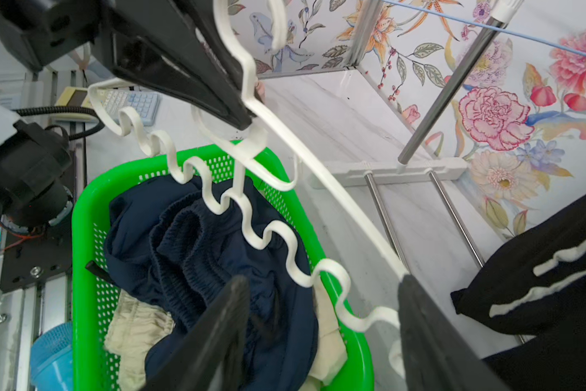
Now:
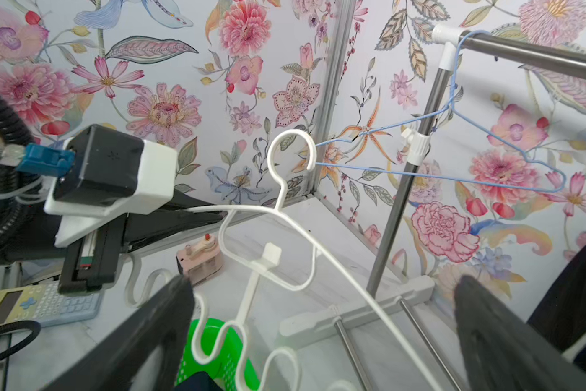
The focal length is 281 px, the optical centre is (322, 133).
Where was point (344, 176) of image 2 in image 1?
[392, 51]
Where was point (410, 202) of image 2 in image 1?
[464, 85]
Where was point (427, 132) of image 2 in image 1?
out of view
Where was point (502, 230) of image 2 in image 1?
[565, 123]
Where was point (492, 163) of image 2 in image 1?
out of view
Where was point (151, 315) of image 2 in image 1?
on the gripper
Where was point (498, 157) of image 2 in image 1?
out of view
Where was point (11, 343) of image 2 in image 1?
[85, 128]
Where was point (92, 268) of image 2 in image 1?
moved
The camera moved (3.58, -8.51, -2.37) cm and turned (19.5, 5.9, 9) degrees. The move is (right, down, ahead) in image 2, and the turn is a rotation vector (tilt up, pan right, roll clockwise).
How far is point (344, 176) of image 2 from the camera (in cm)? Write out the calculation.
Match in image 1: (392, 51)
Lens distortion: small, but non-square pixels can throw off triangulation
Depth ≈ 90.5 cm
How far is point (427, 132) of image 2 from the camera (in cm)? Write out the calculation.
Match in image 1: out of view, so can't triangulate
Depth ≈ 45.2 cm
